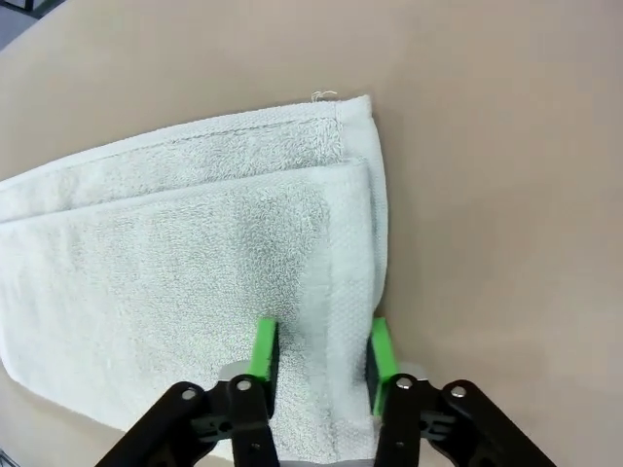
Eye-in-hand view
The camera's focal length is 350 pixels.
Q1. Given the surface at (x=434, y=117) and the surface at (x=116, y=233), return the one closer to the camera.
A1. The surface at (x=434, y=117)

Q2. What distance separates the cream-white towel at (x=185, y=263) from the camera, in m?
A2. Roughly 0.165 m

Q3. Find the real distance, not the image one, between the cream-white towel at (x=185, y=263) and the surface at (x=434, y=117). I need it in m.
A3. Roughly 0.130 m

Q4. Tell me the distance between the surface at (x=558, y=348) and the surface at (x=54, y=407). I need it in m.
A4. Roughly 0.412 m

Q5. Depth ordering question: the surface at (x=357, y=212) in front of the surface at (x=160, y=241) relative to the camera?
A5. Yes

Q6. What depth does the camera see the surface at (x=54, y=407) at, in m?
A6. Roughly 0.256 m

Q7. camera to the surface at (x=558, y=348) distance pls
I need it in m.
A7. Roughly 0.136 m

